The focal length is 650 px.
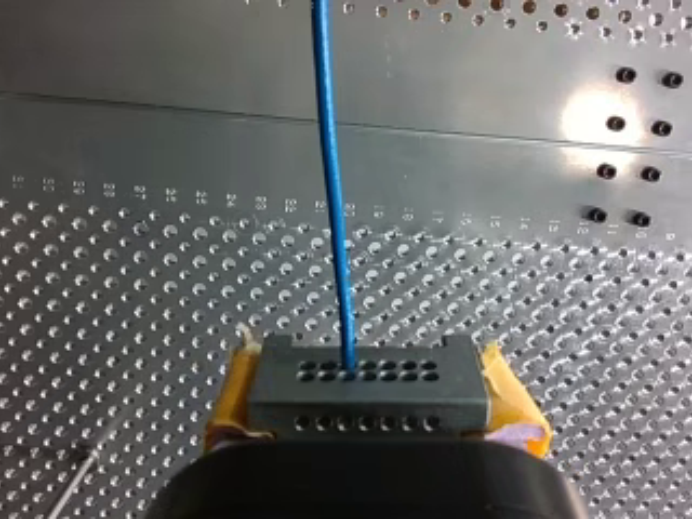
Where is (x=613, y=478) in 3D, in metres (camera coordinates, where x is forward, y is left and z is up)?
(0.498, -0.207, -0.170)

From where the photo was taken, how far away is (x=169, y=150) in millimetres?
430

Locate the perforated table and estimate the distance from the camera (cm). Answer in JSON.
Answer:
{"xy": [59, 293], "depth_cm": 45.8}

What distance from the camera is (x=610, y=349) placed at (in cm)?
46.8

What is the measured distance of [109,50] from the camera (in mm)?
413

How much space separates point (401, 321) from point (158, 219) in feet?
0.59

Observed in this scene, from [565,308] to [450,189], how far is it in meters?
0.12

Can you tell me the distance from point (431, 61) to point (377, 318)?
17.7cm

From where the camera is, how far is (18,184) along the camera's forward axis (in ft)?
1.43

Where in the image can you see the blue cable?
[329,195]

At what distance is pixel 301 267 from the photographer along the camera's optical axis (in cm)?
45.1

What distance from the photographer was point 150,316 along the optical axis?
0.46m

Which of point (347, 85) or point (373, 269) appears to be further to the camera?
point (373, 269)

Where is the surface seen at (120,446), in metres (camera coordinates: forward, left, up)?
(0.492, 0.170, -0.141)

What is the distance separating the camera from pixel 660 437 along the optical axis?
488 millimetres

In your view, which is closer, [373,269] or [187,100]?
[187,100]

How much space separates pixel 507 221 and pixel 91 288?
290mm

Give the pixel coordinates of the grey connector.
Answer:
(368, 403)

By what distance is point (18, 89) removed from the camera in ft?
1.38
